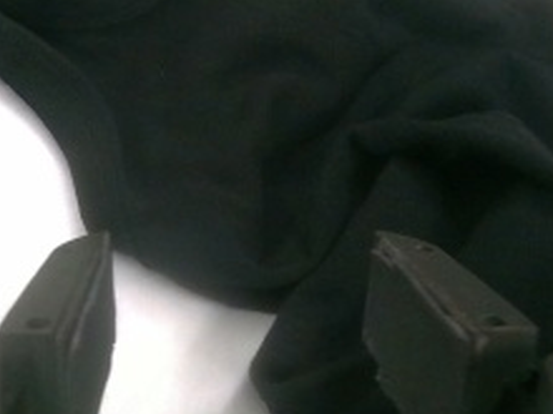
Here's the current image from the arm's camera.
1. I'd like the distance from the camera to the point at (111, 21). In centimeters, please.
approximately 21.1 centimeters
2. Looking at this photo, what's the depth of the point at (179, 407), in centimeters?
approximately 16.4 centimeters
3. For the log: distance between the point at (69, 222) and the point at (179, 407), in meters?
approximately 0.073 meters
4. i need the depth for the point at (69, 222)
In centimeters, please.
approximately 18.2 centimeters
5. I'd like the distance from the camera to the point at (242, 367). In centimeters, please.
approximately 17.9 centimeters
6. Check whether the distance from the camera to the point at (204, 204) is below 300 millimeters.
yes
